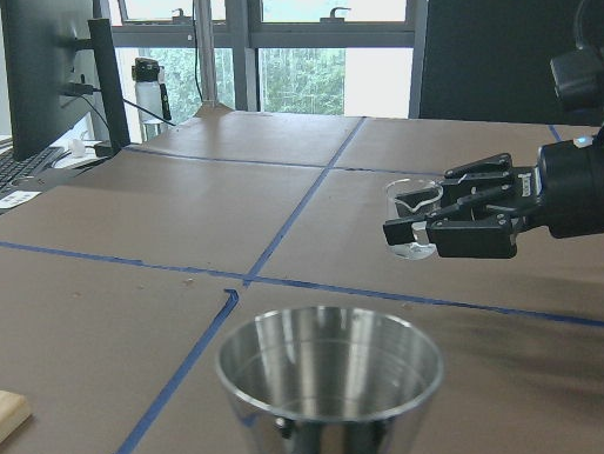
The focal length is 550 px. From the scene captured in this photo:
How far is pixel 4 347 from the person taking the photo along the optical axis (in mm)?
472

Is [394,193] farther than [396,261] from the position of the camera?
No

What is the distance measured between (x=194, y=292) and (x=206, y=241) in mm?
121

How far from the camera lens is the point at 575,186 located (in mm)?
377

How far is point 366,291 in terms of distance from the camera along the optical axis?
560mm

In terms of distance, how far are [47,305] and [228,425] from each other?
26.0 cm

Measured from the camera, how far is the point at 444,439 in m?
0.376

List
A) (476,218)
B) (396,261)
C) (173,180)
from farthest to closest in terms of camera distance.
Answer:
(173,180)
(396,261)
(476,218)

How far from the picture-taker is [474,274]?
593 millimetres

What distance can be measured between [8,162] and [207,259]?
874mm

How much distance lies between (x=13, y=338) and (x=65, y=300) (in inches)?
2.72

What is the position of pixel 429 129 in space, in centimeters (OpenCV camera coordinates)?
(26.8, -20.4, 116.8)

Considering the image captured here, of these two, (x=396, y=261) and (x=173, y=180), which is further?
(x=173, y=180)

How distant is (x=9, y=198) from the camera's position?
90.9cm

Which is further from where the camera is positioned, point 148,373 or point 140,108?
point 140,108

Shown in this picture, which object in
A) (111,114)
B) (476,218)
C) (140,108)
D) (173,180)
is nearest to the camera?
(476,218)

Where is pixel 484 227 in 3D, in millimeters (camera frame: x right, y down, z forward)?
(129, 1, 392)

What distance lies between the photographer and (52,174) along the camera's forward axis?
1.030 metres

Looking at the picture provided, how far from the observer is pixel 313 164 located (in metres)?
0.961

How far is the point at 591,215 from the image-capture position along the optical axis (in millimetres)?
381

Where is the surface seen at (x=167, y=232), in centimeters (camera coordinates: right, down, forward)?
(-17.3, 0.7, 69.9)

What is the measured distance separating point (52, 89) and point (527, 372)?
34.49 inches

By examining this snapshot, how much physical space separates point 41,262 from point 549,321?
54.2 cm
